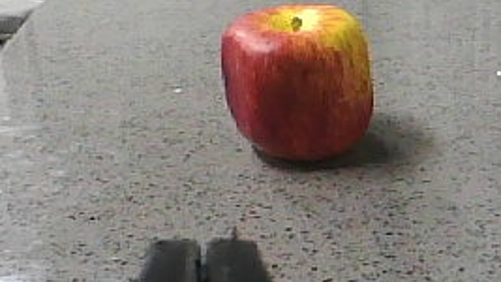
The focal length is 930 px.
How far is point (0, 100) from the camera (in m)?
0.546
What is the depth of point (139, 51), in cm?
61.0
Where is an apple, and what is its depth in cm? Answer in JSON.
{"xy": [299, 81], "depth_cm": 41.0}
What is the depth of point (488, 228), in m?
0.369
